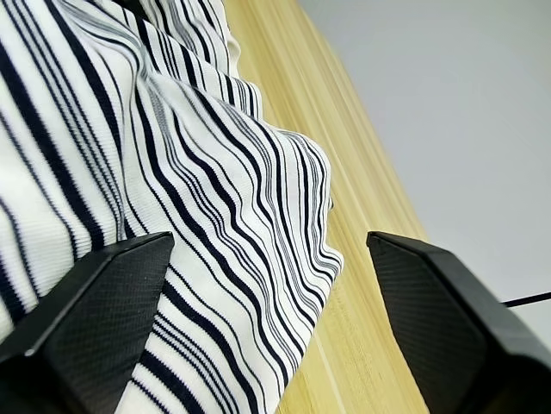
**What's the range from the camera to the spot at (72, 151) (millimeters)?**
79 mm

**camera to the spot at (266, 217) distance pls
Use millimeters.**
164 mm

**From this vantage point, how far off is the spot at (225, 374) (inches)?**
4.3 in

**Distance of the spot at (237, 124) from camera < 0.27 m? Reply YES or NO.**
YES

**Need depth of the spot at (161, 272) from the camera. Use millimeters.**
97 mm

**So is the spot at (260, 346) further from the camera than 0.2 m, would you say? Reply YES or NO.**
NO

